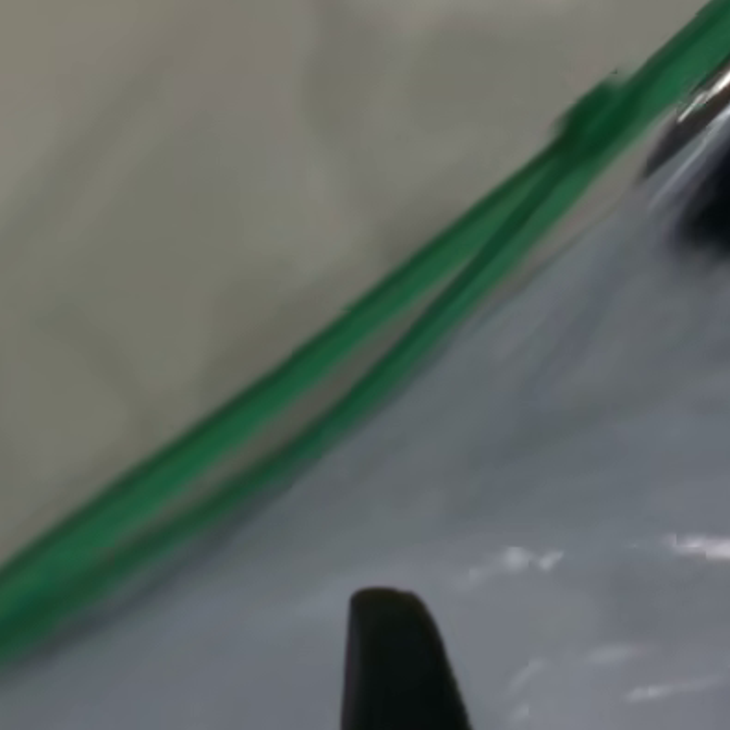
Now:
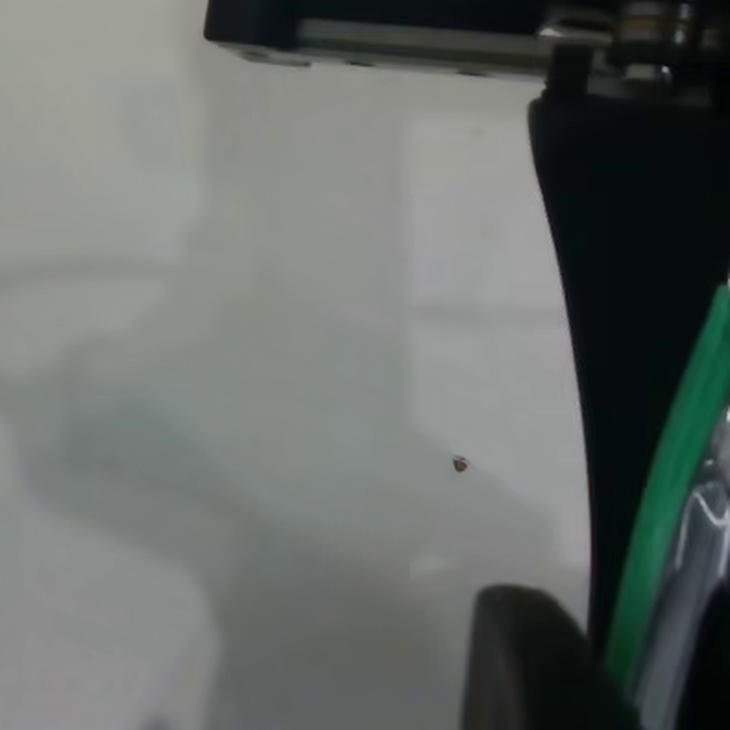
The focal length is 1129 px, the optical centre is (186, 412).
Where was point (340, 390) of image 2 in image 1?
[649, 357]
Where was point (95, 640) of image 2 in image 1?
[362, 508]
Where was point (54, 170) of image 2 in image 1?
[437, 86]
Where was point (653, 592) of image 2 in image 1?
moved
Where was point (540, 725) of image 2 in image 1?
on the gripper
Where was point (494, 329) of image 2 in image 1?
out of view
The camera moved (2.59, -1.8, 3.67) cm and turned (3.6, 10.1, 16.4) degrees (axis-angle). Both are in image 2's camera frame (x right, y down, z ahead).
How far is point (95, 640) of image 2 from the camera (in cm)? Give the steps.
Same point in image 1: (362, 508)
Lens distortion: small
With the camera's turn undone = (362, 508) rotated by (-3.6, -10.1, -16.4) degrees = (194, 552)
Shift in x = 194 - 95 = 99 px
Pixels from centre = 194 - 186 = 8 px
Depth = (focal length × move right - pixels from centre × move ahead) / shift = (1129 × 2.59 - 8 × 3.67) / 99 = (2924.11 - 29.36) / 99 = 2894.75 / 99 = 29.2 cm
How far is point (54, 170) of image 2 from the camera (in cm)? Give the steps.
Same point in image 1: (437, 86)
Lens distortion: small
With the camera's turn undone = (437, 86) rotated by (-3.6, -10.1, -16.4) degrees = (146, 138)
Shift in x = 146 - 54 = 92 px
Pixels from centre = 146 - 186 = -40 px
Depth = (focal length × move right - pixels from centre × move ahead) / shift = (1129 × 2.59 - (-40) × 3.67) / 92 = (2924.11 - (-146.8)) / 92 = 3070.91 / 92 = 33.4 cm
